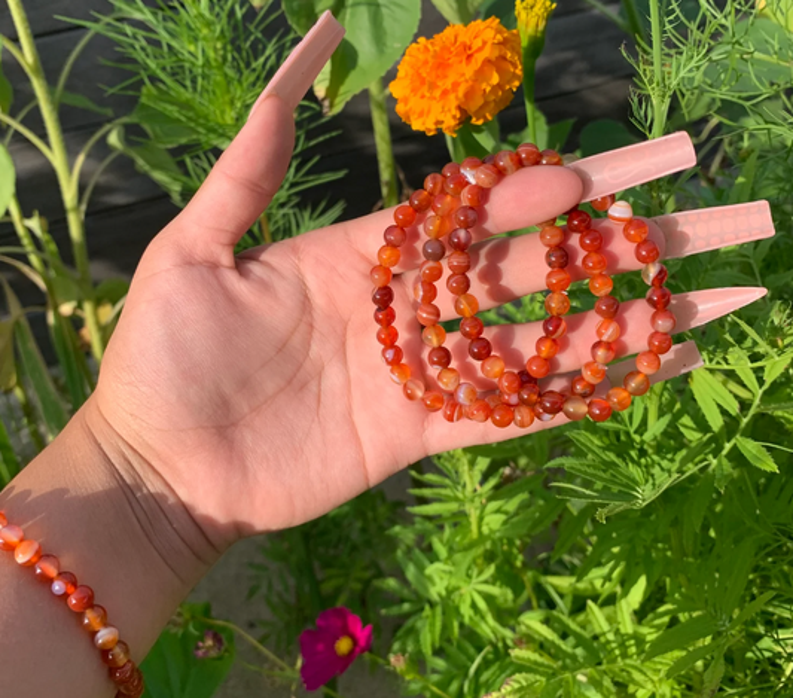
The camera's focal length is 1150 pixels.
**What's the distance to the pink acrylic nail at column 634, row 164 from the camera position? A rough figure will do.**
376 mm

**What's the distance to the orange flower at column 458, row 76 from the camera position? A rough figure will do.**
418 mm

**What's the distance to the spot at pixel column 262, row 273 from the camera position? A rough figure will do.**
419 mm

